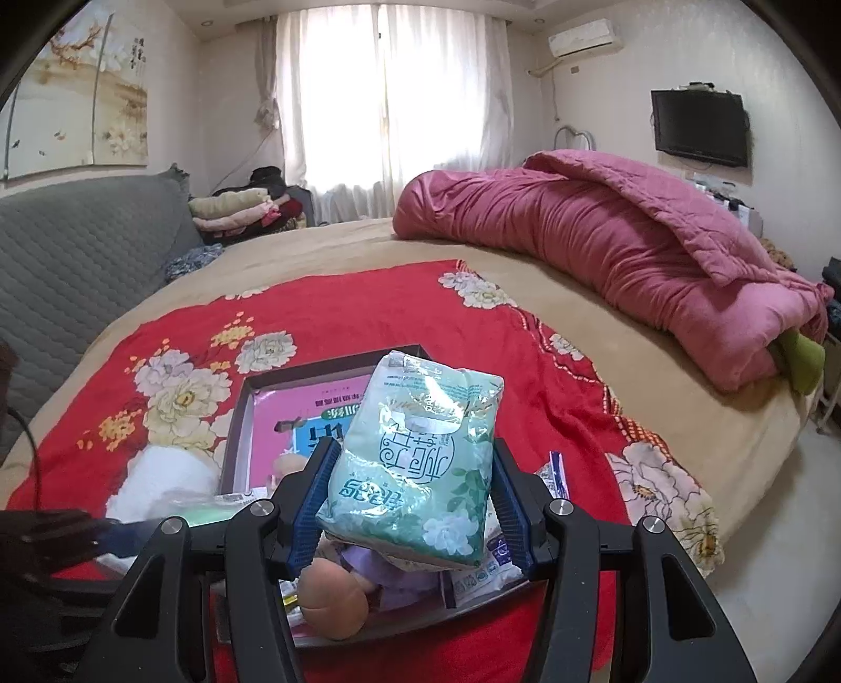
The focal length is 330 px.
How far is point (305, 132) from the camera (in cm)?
208.4
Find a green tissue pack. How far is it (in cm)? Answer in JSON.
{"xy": [416, 463], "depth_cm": 9.5}
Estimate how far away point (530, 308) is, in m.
0.563
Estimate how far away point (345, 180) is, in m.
2.426
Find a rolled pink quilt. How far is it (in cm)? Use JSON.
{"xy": [605, 247], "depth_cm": 52.3}
